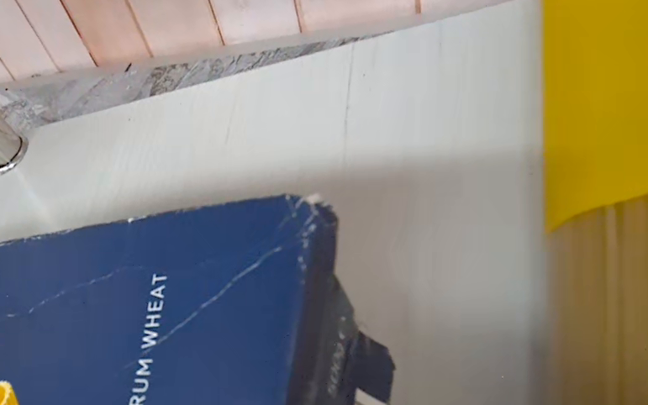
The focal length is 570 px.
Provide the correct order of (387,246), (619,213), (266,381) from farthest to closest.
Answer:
(387,246), (619,213), (266,381)

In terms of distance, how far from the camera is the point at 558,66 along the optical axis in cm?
24.0

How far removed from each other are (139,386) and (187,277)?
24mm

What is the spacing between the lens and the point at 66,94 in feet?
1.565

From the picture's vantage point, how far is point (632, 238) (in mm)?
188

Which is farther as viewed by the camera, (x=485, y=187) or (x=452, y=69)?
(x=452, y=69)

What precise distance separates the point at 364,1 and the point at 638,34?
9.49 inches

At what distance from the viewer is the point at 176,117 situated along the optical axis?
1.011ft

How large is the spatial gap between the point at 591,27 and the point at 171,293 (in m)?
0.179

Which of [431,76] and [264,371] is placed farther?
[431,76]

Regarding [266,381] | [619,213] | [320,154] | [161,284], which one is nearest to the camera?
[266,381]

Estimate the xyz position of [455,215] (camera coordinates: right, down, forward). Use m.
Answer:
(0.042, 0.006, 0.232)

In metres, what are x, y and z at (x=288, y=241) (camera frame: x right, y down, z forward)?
(-0.007, 0.007, 0.113)

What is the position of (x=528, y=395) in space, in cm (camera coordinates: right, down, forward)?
(5.5, 5.3, 19.0)

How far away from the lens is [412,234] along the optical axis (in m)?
0.231

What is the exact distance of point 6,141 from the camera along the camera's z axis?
319mm

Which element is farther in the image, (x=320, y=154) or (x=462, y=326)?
(x=320, y=154)

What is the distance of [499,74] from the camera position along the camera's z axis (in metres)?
0.268

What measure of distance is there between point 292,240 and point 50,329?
6.0 centimetres

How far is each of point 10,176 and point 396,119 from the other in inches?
8.80

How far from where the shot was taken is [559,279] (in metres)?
0.196

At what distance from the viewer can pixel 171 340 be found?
4.22 inches

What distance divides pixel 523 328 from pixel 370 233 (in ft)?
0.192
